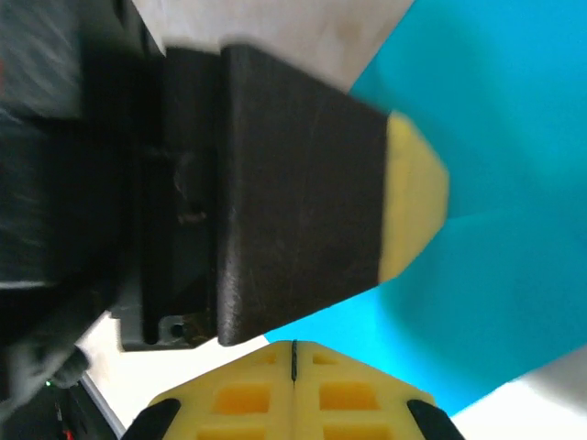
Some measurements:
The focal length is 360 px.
How far is the paper located at 514,183 from me, looking through this camera, in cm? -> about 9.3 centimeters
The spot at 400,43 closer than 5 centimeters to the lens? -> no
Where along the depth axis is the spot at 337,18, counting from the camera, in cm? -> about 12.1 centimeters
What's the depth of the spot at 492,341 in this frame, in cm? -> about 10.0 centimeters
does the camera sit more than 7.8 centimeters from the spot at 252,424 -> no
Depth to the spot at 221,254, please. Measure in cm. -> about 7.1 centimeters
